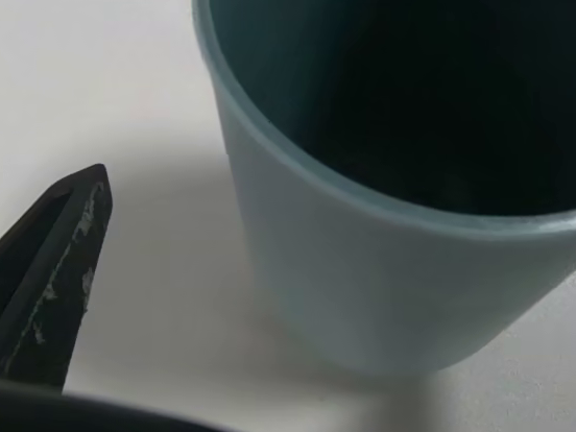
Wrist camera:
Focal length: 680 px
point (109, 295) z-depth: 17.8 cm
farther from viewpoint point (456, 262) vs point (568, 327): point (568, 327)
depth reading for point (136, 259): 18.2 cm
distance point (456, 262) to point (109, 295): 12.1 cm
